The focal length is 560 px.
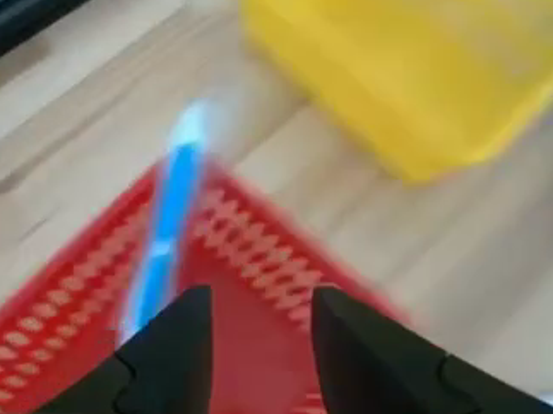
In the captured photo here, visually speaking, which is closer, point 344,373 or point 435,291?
point 344,373

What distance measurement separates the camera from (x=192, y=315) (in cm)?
8.9

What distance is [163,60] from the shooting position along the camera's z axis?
0.295m

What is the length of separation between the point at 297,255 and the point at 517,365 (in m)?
0.121

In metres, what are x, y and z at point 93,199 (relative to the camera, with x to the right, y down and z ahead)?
(-0.088, -0.004, 0.259)

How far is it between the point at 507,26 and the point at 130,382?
0.301m

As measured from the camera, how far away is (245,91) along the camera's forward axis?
0.966 ft

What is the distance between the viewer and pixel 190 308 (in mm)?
92

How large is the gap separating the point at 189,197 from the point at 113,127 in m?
0.096

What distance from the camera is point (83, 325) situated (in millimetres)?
226

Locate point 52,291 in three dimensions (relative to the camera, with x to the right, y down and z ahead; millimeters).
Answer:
(-82, 31, 193)

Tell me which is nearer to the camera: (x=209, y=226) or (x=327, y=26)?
(x=209, y=226)

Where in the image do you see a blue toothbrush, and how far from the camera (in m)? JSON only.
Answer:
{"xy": [161, 228], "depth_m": 0.198}

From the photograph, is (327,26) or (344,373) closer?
(344,373)

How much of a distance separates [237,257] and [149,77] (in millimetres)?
116

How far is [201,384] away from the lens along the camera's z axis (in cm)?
8.4

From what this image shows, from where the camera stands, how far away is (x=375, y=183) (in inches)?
11.12

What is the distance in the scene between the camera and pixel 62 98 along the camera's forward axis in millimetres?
278
